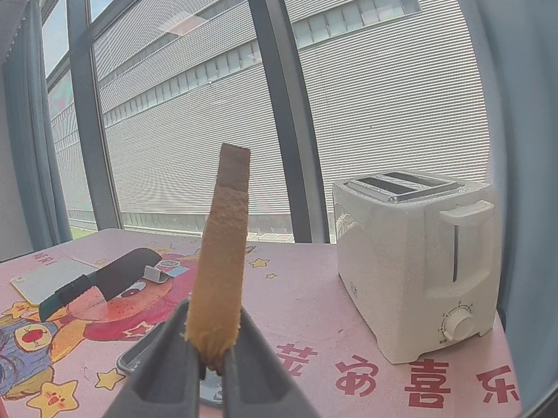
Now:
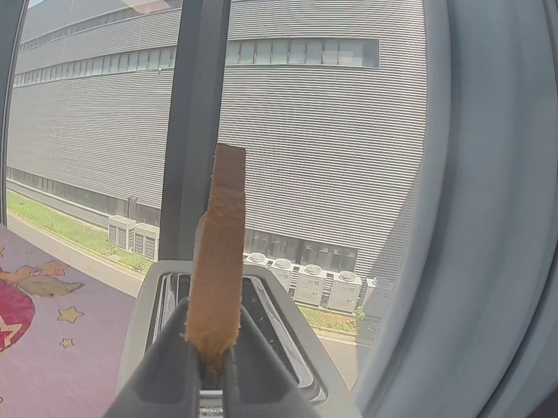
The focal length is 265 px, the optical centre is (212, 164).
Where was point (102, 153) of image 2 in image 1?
[214, 155]
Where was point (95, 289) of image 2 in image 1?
[266, 243]
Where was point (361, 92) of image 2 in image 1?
[417, 35]
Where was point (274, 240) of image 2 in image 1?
hidden
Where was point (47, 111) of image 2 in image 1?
[149, 137]
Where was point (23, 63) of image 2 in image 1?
[110, 106]
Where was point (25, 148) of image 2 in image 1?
[136, 175]
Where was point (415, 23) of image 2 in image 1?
out of view
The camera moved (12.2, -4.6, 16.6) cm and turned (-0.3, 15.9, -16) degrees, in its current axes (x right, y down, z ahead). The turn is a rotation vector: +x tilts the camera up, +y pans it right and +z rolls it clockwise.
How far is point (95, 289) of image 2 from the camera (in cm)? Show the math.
Match in image 1: (266, 243)
Lens distortion: too large to triangulate
Depth ≈ 43.7 cm
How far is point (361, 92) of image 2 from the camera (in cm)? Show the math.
Match in image 1: (417, 35)
Lens distortion: too large to triangulate
Depth ≈ 55.9 cm
